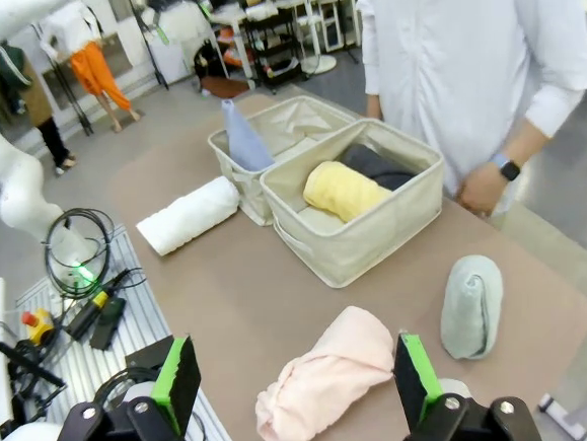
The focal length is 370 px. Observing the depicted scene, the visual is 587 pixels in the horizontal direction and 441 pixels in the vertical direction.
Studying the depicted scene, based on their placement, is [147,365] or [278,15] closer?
[147,365]

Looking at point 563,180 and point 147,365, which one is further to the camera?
point 563,180

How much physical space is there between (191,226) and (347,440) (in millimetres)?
515

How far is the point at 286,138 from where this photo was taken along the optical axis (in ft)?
3.03

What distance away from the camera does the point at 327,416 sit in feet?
1.43

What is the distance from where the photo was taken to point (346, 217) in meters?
0.69

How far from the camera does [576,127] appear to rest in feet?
7.02

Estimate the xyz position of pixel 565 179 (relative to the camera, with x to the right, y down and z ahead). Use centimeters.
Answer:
(167.2, -26.9, 182.1)

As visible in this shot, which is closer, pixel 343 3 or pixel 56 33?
pixel 56 33

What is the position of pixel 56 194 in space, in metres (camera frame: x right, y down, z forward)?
(-2.204, -0.265, 2.919)

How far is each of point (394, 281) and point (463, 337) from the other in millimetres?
182

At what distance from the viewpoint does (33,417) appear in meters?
0.62

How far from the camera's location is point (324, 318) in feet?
1.94

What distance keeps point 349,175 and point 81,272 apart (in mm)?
775

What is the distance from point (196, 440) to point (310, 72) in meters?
3.21

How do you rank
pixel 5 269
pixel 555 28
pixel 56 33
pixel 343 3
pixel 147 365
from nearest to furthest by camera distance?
pixel 555 28, pixel 147 365, pixel 5 269, pixel 56 33, pixel 343 3

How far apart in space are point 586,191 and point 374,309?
2036 millimetres

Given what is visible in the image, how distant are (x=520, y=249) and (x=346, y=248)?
344 millimetres

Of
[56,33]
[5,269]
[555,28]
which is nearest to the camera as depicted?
[555,28]

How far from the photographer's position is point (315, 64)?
128.56 inches

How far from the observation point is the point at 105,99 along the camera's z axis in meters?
3.30

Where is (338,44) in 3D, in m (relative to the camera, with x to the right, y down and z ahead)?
(0.463, -1.868, 3.564)

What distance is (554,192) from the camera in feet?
5.84
